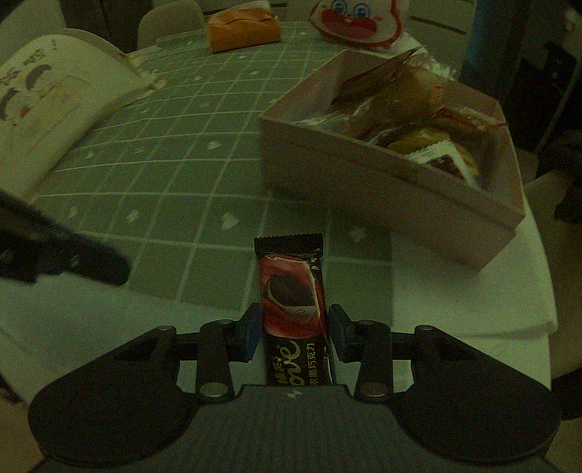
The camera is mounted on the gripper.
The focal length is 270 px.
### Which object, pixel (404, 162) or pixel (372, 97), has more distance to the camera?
pixel (372, 97)

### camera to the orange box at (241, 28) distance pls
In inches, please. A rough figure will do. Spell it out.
sixteen inches

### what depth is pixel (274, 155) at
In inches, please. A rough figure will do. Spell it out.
eight inches

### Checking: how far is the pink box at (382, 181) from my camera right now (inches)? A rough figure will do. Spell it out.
seven inches

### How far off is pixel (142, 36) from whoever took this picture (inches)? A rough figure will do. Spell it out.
thirty-five inches

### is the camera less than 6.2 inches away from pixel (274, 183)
no

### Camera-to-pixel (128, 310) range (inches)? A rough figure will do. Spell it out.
seven inches

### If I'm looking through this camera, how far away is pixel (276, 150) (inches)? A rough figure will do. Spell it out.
seven inches

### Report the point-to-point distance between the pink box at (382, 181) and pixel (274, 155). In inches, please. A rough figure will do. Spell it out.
three inches

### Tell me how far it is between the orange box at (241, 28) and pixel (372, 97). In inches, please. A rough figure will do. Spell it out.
sixteen inches

